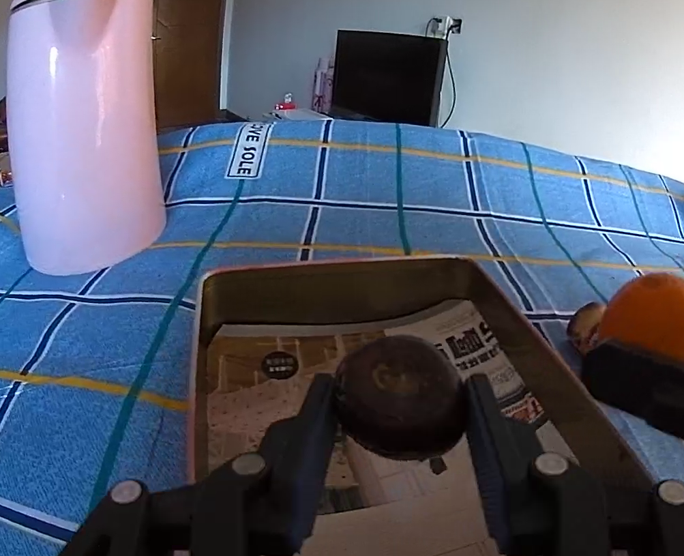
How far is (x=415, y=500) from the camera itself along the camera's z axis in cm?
14.9

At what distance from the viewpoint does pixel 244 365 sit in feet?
0.680

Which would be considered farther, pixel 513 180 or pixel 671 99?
pixel 671 99

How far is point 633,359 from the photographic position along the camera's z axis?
0.284ft

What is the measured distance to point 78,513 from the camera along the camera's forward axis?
124mm

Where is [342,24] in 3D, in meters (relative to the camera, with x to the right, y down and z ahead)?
(-0.043, -1.504, 2.158)

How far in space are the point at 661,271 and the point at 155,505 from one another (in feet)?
1.462

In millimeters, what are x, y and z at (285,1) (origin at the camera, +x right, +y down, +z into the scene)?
(-504, -2092, 2668)

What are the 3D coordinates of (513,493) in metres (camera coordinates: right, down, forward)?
(0.032, 0.042, 0.068)

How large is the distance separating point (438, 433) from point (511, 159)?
413mm

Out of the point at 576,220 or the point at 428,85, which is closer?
the point at 576,220

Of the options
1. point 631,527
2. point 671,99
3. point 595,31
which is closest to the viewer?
point 631,527

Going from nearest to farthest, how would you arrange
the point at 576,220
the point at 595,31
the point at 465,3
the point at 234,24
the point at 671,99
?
the point at 576,220 < the point at 671,99 < the point at 595,31 < the point at 465,3 < the point at 234,24

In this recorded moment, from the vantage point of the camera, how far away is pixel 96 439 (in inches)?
6.14

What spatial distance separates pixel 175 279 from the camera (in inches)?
10.73

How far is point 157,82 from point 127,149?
415.8cm

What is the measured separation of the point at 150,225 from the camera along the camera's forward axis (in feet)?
1.035

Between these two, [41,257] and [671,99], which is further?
[671,99]

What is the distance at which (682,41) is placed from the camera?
2.572ft

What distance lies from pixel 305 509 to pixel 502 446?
1.75 inches

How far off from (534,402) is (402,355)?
0.341 ft

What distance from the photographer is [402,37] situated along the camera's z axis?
1561mm

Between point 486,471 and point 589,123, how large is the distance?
4.816 ft
